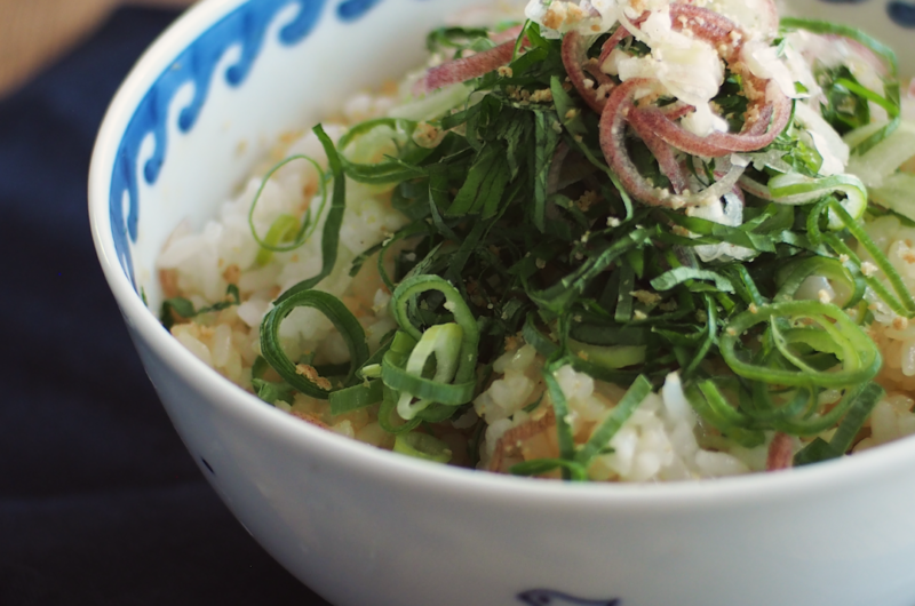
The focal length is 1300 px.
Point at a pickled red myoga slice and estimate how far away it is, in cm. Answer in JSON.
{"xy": [663, 154], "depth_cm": 16.4}
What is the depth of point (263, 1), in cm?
21.8
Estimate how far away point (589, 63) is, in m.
0.170
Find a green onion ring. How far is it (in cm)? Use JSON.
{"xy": [817, 312], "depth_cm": 15.7}
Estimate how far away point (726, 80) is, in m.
0.171
